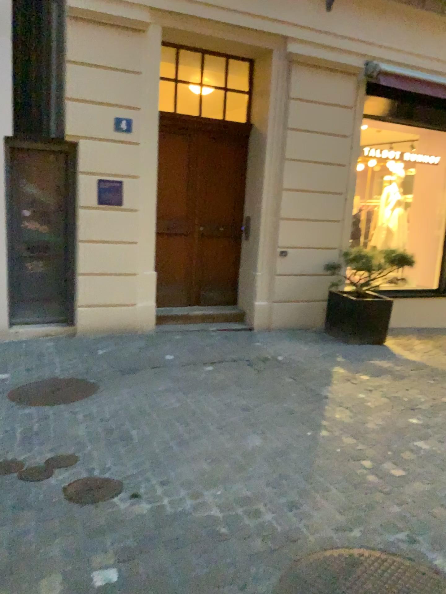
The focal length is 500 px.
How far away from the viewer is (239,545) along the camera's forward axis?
2084 millimetres

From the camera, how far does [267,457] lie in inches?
115

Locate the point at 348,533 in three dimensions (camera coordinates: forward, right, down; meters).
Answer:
(2.18, 0.55, 1.07)

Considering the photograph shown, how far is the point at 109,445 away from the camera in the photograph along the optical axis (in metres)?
3.04

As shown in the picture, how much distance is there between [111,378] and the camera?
439cm

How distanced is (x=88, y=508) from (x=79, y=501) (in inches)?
3.3

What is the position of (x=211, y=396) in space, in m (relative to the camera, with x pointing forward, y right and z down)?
(3.99, -0.09, 0.85)

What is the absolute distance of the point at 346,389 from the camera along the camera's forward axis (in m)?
4.33

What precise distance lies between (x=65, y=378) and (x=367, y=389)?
2.65 metres

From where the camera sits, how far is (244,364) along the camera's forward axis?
499 centimetres

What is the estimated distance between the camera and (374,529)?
2.22 m

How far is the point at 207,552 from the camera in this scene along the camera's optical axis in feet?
6.67

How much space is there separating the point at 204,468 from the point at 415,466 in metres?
1.24

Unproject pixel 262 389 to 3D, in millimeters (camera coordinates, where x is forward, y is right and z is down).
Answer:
(4211, 342, 843)

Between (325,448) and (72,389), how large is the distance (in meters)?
2.10

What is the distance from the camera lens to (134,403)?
12.4 ft
